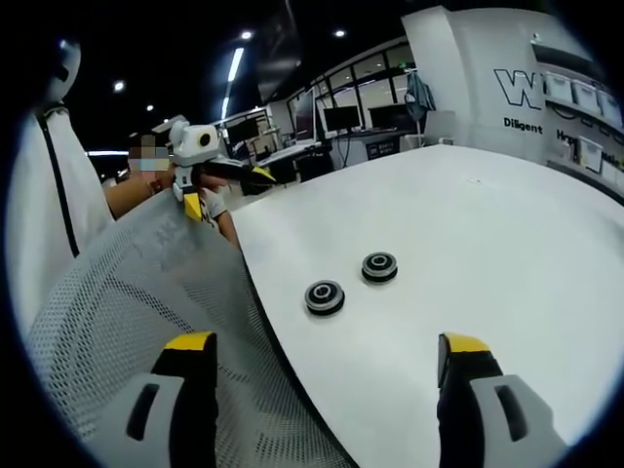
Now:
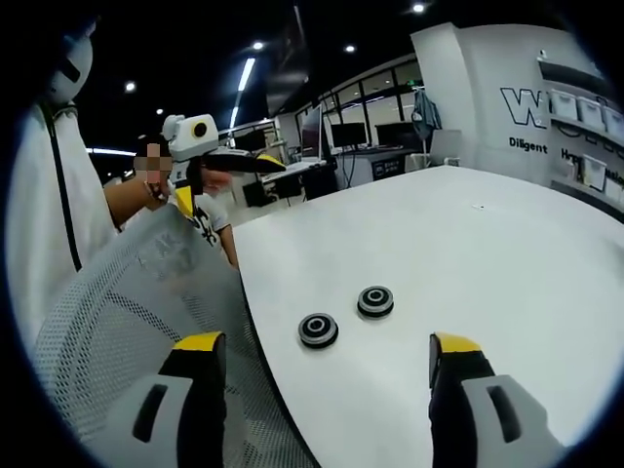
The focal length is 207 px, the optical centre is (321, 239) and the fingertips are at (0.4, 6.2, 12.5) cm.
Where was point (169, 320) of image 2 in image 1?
[170, 303]
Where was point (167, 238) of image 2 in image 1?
[166, 226]
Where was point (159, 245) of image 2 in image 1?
[158, 234]
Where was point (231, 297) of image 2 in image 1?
[234, 278]
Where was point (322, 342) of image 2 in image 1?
[329, 308]
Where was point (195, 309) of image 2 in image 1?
[197, 293]
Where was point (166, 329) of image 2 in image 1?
[168, 313]
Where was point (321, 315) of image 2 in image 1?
[326, 282]
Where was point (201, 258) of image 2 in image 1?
[201, 245]
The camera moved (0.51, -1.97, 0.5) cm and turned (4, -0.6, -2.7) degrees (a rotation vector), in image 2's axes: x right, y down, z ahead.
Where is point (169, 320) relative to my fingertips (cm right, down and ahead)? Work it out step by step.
Match in image 1: (170, 303)
Lens distortion: too large to triangulate
Depth by eye ≈ 16.1 cm
Right of the camera ≈ -15.9 cm
Down from the camera ≈ 8.4 cm
From the fingertips = (right, down, depth) − fingertips = (-15.9, 8.4, 16.1) − (0.4, 6.2, 12.5) = (-16.3, 2.2, 3.6) cm
Would closing now pinch that exact spot? no
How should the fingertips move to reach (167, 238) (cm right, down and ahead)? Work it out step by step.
Match in image 1: (166, 226)
Lens distortion: too large to triangulate
Depth by eye ≈ 24.3 cm
Right of the camera ≈ -22.7 cm
Down from the camera ≈ -0.2 cm
From the fingertips = (right, down, depth) − fingertips = (-22.7, -0.2, 24.3) − (0.4, 6.2, 12.5) = (-23.1, -6.4, 11.8) cm
Would closing now pinch that exact spot? no
